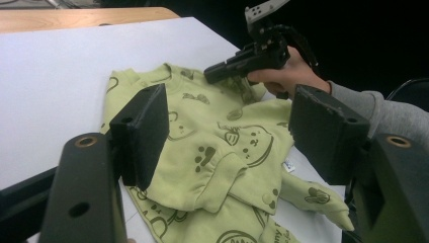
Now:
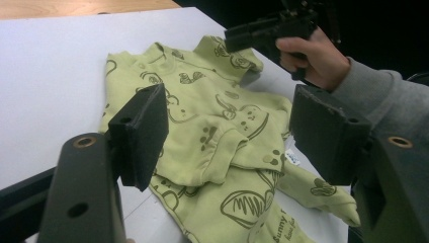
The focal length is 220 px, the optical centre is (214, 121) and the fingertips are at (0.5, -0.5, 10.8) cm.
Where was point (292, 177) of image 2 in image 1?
[287, 187]
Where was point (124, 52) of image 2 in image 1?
[130, 69]
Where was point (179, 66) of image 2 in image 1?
[185, 86]
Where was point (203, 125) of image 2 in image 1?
[200, 143]
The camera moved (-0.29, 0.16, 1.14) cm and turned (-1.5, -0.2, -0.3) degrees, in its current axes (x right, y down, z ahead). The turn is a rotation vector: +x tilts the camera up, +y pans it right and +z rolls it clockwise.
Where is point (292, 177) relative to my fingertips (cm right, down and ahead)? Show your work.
Same point in image 1: (287, 187)
Lens distortion: small
Corrected for the turn = (287, 187) rotated by (1.5, 0.2, 0.3) degrees = (287, 181)
Disparity in x = 287 - 292 = -5 px, too small to triangulate
Estimated depth ≈ 25.7 cm
Right of the camera = (x - centre x) · depth / focal length = (292 - 214) · 25.7 / 220 = 9.1 cm
Down from the camera = (y - centre y) · depth / focal length = (177 - 121) · 25.7 / 220 = 6.5 cm
From the fingertips = (right, down, depth) - fingertips = (9.1, 6.5, 25.7) - (0.5, -0.5, 10.8) = (8.6, 7.0, 14.9) cm
Between the fingers? no
